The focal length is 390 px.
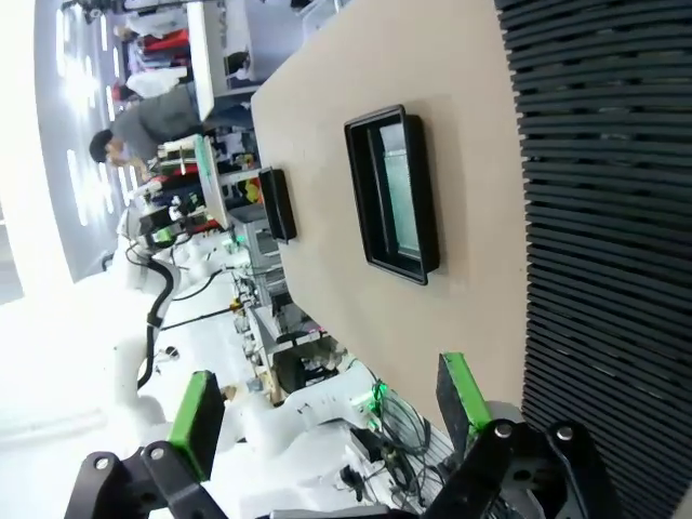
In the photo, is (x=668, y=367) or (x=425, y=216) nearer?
(x=668, y=367)

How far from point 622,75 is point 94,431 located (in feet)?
17.405

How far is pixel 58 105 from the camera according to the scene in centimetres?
348.3

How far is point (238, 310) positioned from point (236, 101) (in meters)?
1.597

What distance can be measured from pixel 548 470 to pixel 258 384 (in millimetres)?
2853

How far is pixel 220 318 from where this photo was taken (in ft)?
9.516

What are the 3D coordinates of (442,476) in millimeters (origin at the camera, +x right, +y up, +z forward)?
(214, -474, 785)

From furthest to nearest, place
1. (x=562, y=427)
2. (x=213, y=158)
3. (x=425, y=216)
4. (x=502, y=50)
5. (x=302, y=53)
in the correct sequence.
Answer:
(x=213, y=158) > (x=302, y=53) > (x=425, y=216) > (x=502, y=50) > (x=562, y=427)

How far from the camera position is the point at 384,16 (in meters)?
0.377

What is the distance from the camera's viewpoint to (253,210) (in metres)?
2.898

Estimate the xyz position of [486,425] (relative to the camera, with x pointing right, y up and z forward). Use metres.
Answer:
(0.038, -0.044, 0.098)

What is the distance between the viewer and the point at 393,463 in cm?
102.1

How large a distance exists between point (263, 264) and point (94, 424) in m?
3.408

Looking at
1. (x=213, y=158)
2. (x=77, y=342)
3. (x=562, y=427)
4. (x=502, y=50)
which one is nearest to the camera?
(x=562, y=427)

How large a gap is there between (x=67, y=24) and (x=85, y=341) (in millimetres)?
4110

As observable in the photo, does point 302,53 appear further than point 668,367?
Yes

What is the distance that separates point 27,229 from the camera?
310.1cm

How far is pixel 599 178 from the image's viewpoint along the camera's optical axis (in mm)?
203

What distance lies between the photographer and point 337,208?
0.645m

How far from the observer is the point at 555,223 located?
9.67 inches

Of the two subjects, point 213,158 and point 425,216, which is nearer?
point 425,216

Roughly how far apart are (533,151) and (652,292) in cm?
12.5

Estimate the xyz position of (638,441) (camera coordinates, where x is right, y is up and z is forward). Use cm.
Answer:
(20.7, -12.4, 20.4)
